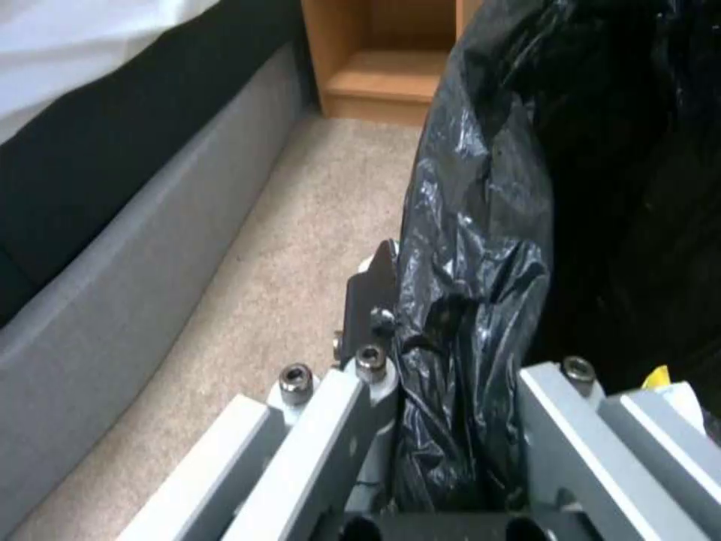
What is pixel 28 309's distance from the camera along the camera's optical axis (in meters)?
0.458

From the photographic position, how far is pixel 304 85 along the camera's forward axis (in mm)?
1014

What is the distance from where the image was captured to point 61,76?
0.438 meters

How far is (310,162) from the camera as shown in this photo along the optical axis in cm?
87.8

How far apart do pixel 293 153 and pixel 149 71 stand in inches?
15.89

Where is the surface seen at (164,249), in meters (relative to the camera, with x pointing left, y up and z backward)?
(0.315, 0.032, -0.594)

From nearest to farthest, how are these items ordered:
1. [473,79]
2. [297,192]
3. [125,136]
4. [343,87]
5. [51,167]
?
[473,79] → [51,167] → [125,136] → [297,192] → [343,87]

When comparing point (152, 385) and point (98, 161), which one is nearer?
point (98, 161)

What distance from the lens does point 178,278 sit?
624 mm

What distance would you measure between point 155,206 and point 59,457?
298 millimetres

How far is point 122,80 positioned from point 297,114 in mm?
531

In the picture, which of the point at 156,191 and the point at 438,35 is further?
the point at 438,35

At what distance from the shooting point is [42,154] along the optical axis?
0.444 metres

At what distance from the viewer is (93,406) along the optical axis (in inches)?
20.68

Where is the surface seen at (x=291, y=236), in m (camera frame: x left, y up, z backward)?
(0.132, 0.058, -0.727)

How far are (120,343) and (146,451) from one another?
12.7 cm

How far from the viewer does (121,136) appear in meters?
0.533

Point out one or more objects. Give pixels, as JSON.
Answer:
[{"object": "trash bin", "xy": [586, 188]}]
